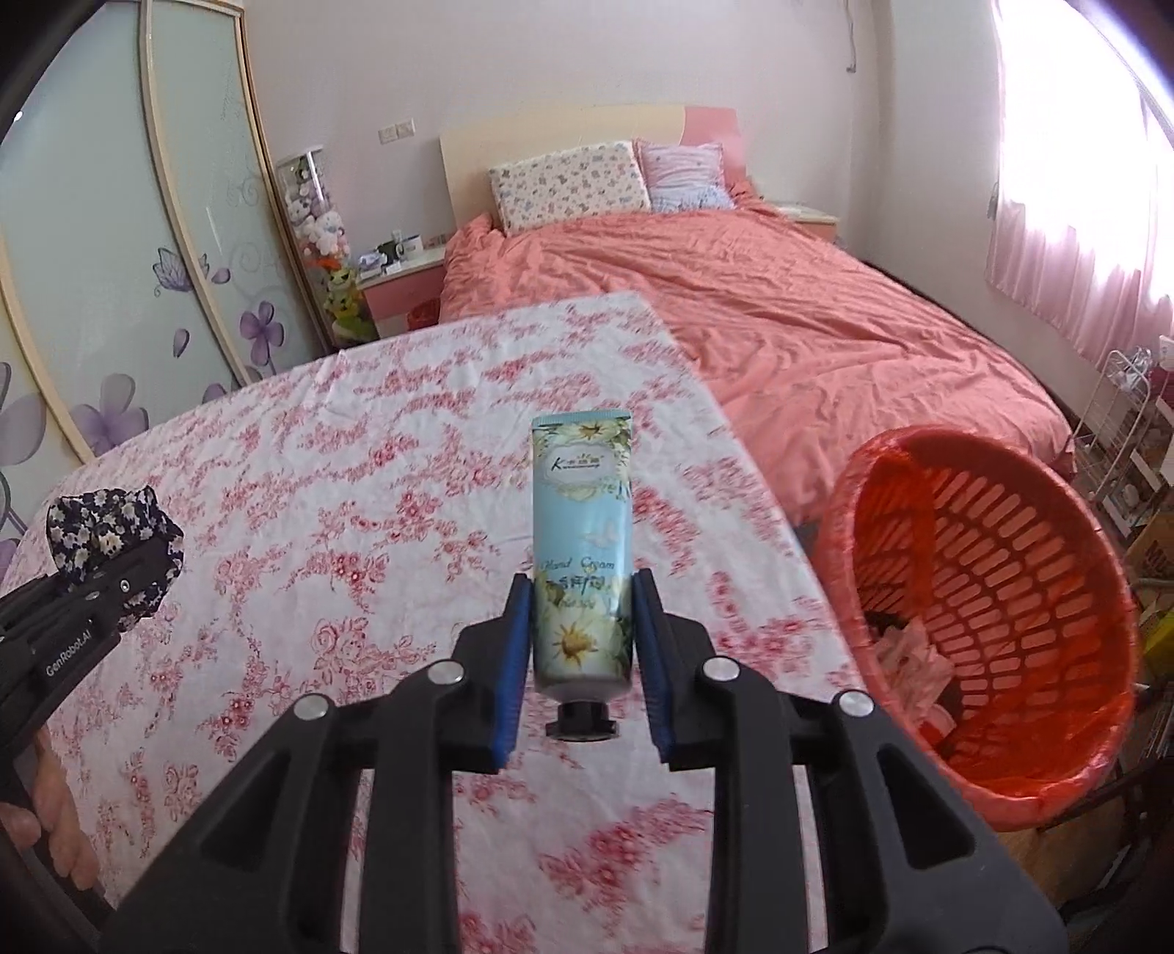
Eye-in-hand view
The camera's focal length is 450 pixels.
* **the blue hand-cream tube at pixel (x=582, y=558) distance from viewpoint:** 12 cm.
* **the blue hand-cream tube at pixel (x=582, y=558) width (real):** 3 cm.
